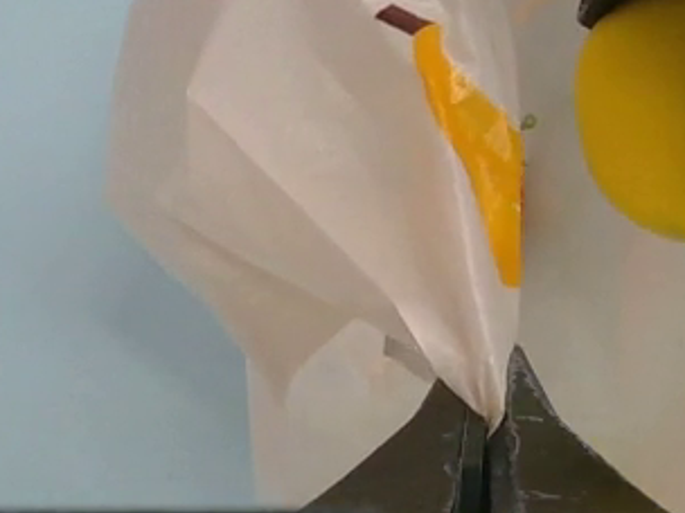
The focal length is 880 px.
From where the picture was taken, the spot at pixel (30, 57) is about five hundred seven millimetres away.
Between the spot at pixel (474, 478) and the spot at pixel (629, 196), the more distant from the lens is the spot at pixel (629, 196).
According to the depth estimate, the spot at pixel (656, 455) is three hundred ninety-four millimetres from the camera.
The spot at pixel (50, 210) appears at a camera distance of four hundred seventy-six millimetres.
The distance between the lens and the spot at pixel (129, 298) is four hundred fifty-five millimetres.
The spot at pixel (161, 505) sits four hundred twenty-two millimetres from the camera.
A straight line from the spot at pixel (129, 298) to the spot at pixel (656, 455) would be two hundred sixty-five millimetres long.
